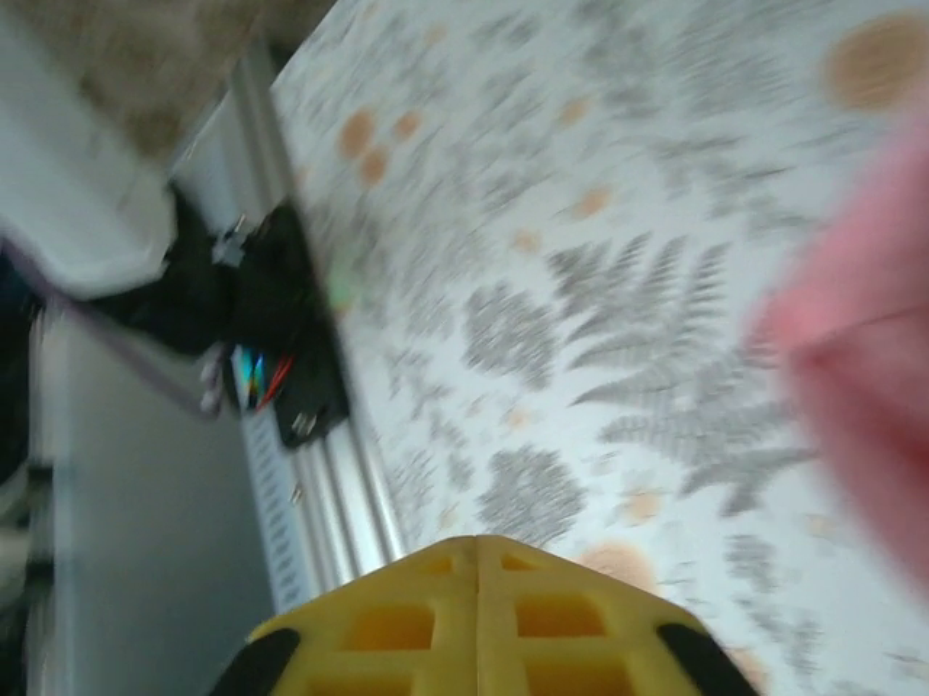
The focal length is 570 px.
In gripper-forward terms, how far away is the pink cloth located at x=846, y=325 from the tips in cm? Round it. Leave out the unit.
13
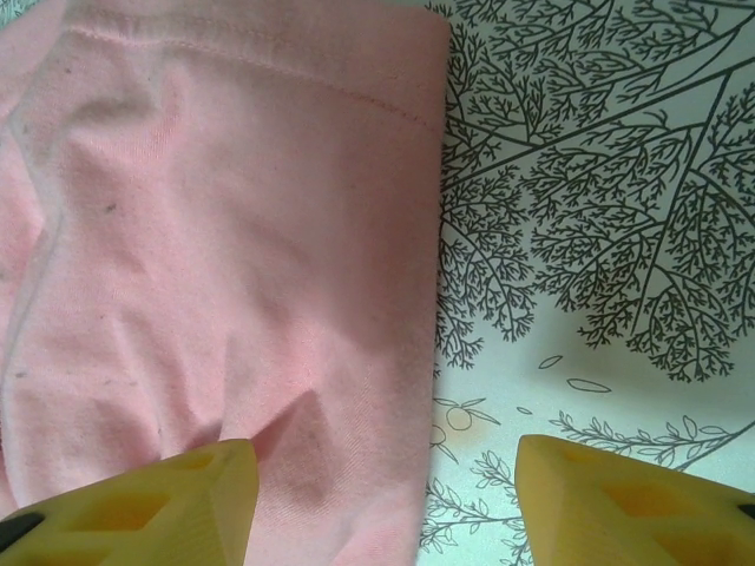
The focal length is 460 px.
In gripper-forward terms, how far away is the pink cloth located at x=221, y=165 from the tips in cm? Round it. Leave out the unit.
5
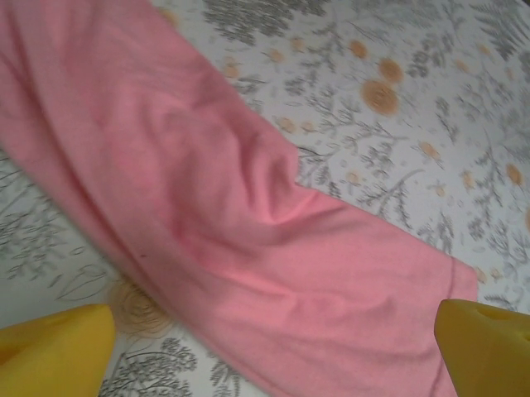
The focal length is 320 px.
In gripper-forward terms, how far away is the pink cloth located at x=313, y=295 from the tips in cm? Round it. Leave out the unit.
10
